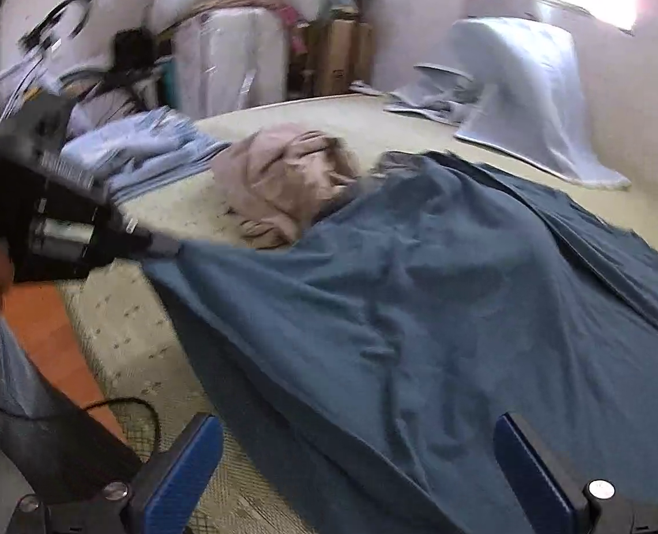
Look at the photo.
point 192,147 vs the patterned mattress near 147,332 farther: point 192,147
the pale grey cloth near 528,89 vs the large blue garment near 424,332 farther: pale grey cloth
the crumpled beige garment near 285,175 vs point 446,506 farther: crumpled beige garment near 285,175
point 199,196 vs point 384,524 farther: point 199,196
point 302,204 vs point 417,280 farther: point 302,204
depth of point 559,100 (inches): 31
